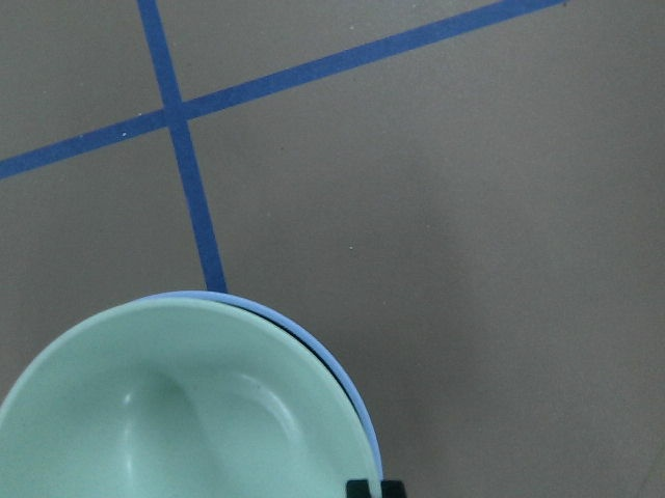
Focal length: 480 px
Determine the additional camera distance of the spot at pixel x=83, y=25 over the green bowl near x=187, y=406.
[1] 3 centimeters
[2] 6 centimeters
[2] 6 centimeters
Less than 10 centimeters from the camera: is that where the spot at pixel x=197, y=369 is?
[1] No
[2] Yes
[1] No
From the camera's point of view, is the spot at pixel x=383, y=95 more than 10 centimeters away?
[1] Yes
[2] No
[1] Yes
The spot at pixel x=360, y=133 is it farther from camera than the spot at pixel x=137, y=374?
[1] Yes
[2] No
[1] Yes
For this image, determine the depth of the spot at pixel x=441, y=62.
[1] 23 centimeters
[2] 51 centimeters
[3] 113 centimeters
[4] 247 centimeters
[1] 23 centimeters
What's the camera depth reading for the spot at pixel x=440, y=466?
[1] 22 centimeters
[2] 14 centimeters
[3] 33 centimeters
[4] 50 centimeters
[1] 22 centimeters
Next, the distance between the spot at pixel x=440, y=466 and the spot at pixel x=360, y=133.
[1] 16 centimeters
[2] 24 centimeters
[1] 16 centimeters
